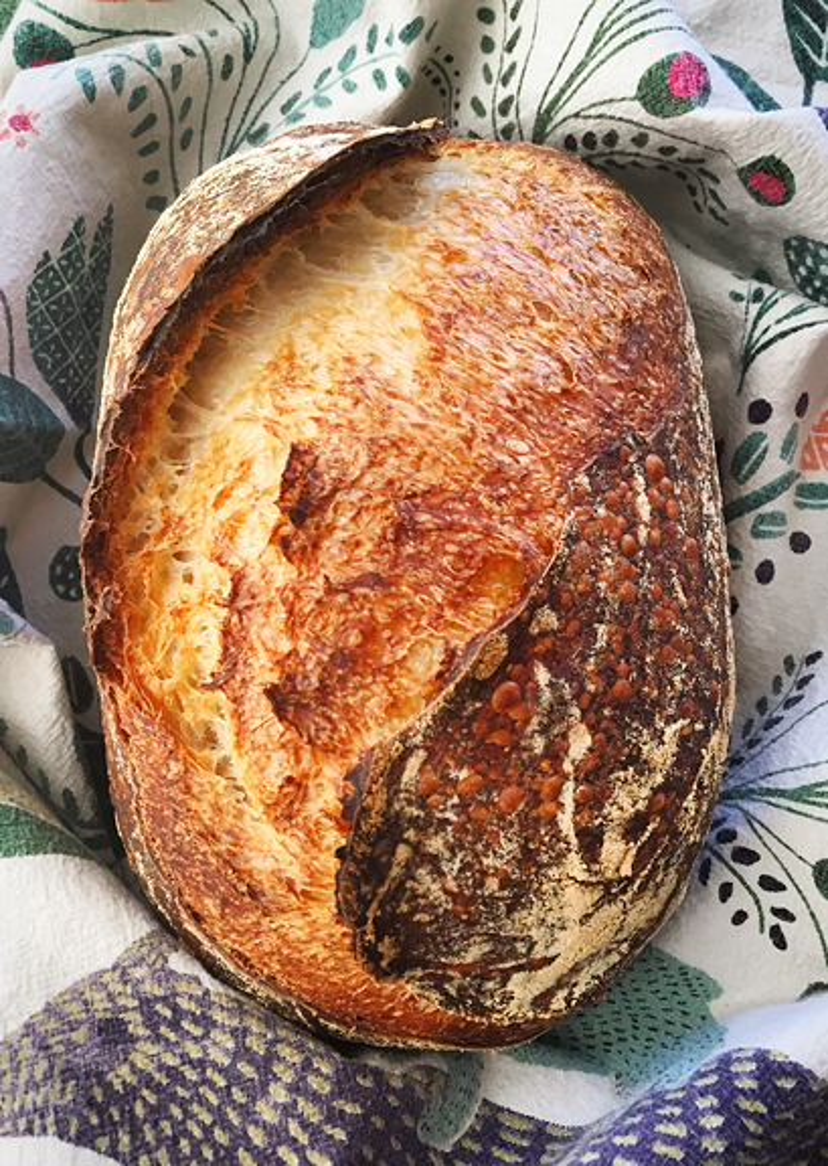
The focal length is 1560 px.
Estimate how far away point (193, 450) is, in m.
0.422
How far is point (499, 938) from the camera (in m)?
0.418
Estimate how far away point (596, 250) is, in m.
0.447
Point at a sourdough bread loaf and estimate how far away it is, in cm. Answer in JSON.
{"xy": [407, 584], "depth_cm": 40.4}
